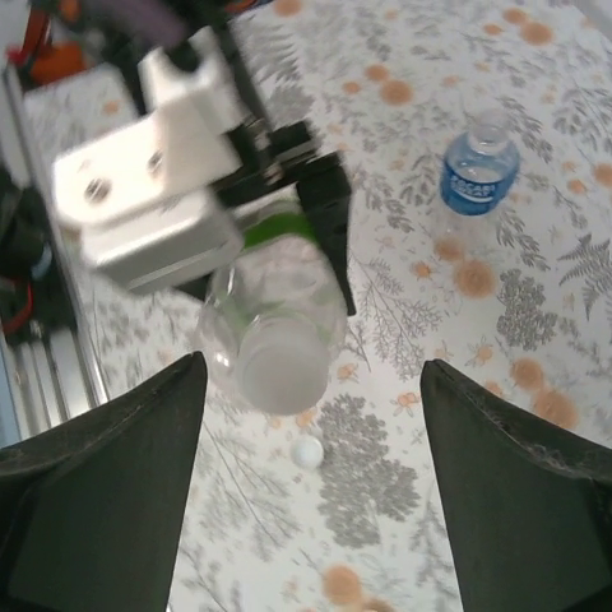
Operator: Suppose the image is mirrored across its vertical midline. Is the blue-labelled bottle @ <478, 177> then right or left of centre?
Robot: left
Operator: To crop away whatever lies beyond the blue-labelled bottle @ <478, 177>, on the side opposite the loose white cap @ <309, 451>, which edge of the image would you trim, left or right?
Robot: right
